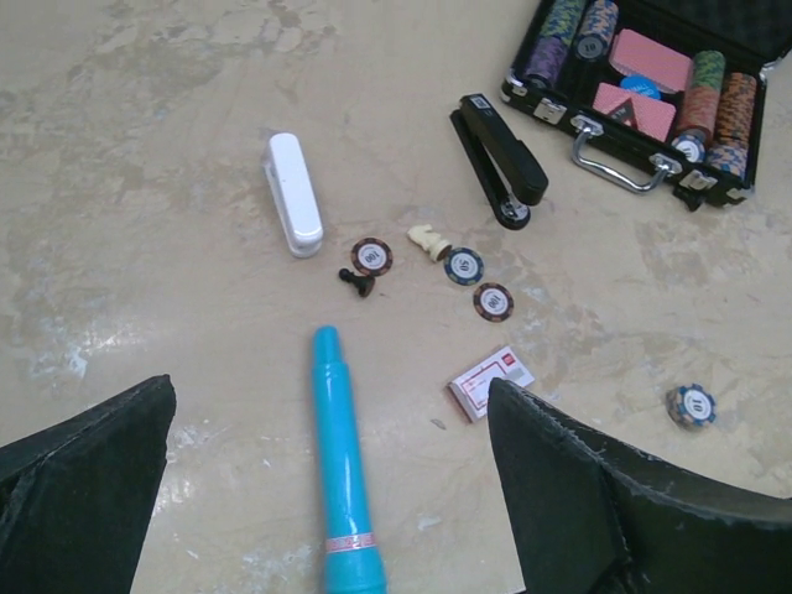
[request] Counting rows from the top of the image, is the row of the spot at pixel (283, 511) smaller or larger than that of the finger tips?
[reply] larger
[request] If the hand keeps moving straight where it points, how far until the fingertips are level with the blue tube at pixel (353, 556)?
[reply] 0.033 m
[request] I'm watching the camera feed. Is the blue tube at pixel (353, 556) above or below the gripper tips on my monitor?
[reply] below
